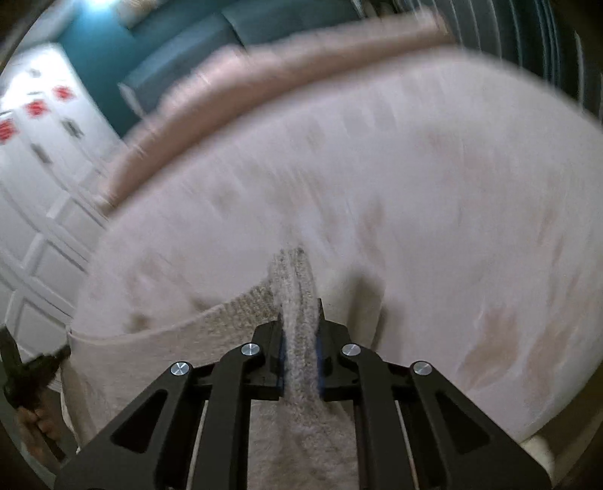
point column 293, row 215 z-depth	12 inches.
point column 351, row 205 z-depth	10 inches.
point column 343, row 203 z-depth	11 inches.
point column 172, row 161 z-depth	29 inches.
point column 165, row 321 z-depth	11 inches.
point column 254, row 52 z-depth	36 inches.
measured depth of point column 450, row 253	7 inches.
